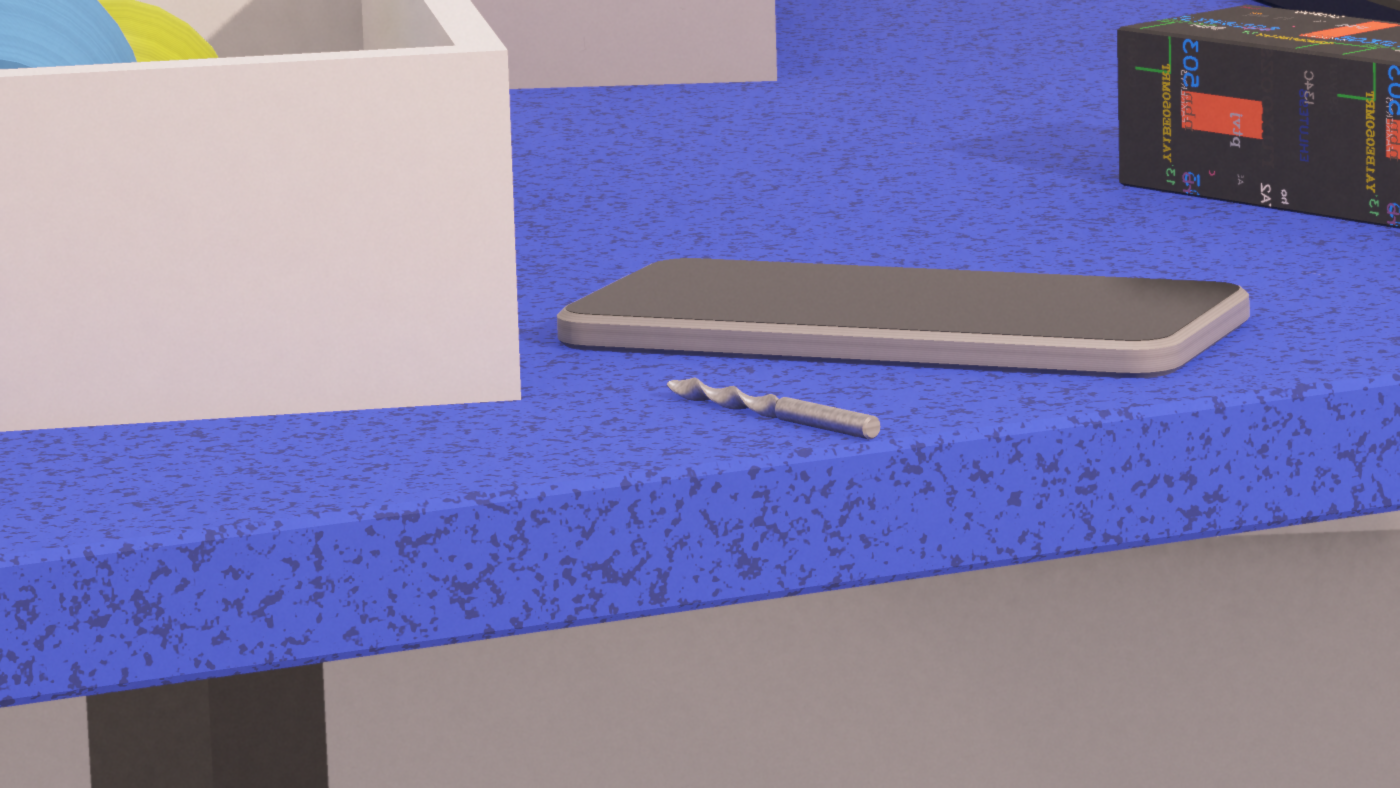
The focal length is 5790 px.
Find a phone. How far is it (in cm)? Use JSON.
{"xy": [907, 317], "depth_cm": 125.9}
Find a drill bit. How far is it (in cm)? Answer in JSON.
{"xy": [782, 408], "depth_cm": 119.6}
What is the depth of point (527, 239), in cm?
140.7
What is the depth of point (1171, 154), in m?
1.44
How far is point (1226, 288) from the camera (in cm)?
127.9
